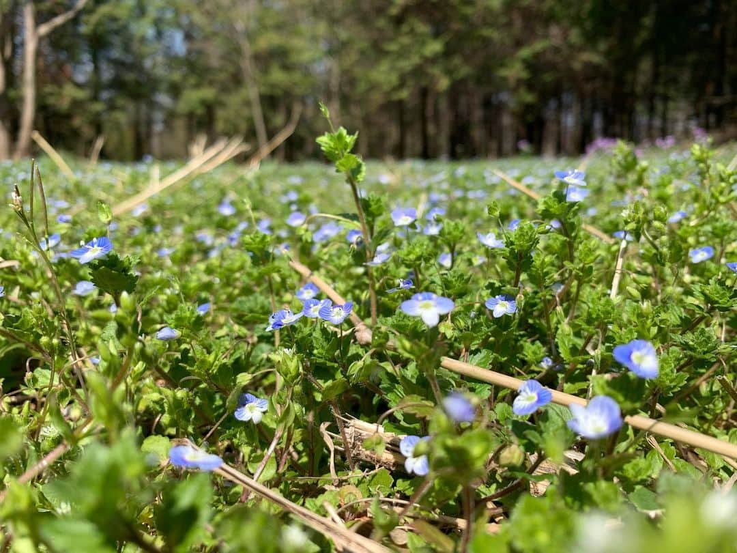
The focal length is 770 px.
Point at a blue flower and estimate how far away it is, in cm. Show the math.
Pixel: (193, 458)
Opposite edges: (168, 452), (222, 463)
Apparent span = √((222 − 168)² + (463 − 452)²) = 55 px
Real span ≈ 1.1 cm
Depth = focal length × real span ÷ apparent span = 770 × 1.1 ÷ 55 = 15.4 cm
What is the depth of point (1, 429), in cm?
13.9
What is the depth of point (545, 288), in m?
0.214
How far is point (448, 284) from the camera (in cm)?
21.1
